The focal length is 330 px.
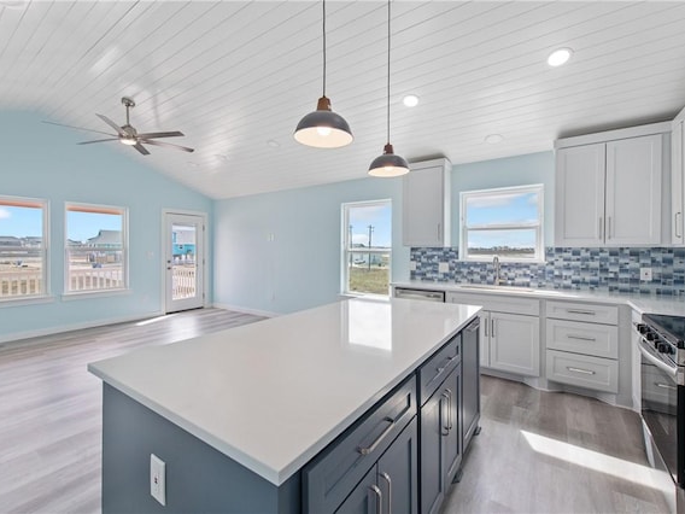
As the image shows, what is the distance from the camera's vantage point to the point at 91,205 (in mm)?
5261

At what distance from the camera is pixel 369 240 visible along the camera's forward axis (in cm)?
508

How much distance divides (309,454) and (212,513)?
0.34m

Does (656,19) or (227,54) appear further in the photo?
(227,54)

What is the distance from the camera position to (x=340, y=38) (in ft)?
8.18

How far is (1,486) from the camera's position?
5.87 feet

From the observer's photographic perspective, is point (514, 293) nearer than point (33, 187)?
Yes

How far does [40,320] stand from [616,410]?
7051 millimetres

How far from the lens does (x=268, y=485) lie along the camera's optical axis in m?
0.69

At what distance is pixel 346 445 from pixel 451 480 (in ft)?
4.35

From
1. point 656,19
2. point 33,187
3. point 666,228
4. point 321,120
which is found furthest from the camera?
point 33,187

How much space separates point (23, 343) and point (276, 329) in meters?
4.85

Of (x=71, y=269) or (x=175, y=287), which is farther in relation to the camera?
(x=175, y=287)

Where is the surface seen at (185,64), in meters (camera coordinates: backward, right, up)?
(-3.04, -1.47, 1.80)

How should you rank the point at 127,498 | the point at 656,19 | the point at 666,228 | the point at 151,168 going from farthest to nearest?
1. the point at 151,168
2. the point at 666,228
3. the point at 656,19
4. the point at 127,498

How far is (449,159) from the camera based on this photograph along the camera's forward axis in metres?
4.07

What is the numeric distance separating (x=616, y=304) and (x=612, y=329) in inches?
8.7

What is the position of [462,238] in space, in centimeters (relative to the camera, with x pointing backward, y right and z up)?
(-416, 150, 24)

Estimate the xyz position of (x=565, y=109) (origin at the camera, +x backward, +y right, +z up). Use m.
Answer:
(-2.95, 1.97, 1.31)

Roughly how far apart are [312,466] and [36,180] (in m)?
6.10

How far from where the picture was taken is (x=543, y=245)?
366cm

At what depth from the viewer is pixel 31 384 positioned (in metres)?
3.10

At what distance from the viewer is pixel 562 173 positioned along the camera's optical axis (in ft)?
10.7
